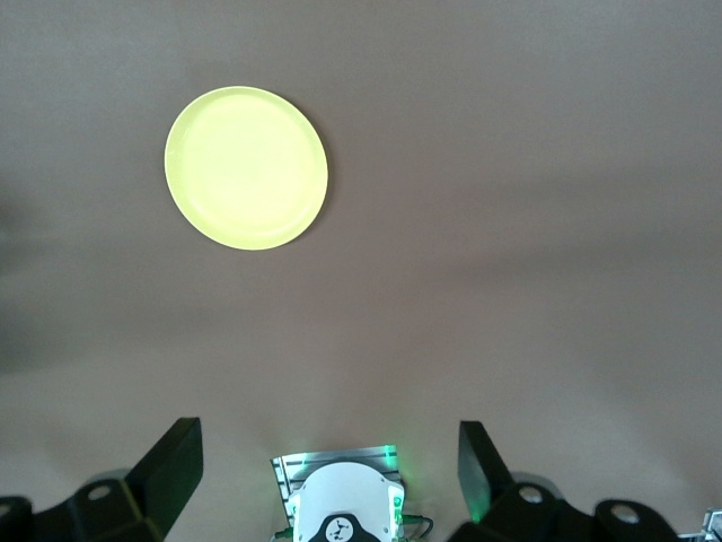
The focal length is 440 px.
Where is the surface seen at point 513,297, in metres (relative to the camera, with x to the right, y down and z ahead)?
(0.200, 0.033, 0.582)

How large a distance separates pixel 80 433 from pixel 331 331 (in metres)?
0.423

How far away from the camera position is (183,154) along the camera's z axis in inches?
19.46

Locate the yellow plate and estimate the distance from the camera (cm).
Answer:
(246, 166), 50.5 cm

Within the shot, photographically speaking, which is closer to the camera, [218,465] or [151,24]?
[151,24]

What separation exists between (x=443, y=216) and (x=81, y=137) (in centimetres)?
43.1

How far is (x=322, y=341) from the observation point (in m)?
0.603

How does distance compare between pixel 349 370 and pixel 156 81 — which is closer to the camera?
pixel 156 81

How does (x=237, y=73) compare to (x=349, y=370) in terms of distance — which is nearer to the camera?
(x=237, y=73)

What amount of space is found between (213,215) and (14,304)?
0.306m

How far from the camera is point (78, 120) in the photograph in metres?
0.486

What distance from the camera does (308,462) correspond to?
68.8 centimetres

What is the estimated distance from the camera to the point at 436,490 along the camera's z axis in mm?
718

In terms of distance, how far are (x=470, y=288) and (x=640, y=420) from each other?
36.5cm

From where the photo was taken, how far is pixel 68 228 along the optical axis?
1.751ft

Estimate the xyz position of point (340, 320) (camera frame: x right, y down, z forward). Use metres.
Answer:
(-0.032, 0.064, 0.590)

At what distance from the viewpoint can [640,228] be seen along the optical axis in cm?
54.8

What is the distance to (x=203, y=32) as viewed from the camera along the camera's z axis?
1.491 feet
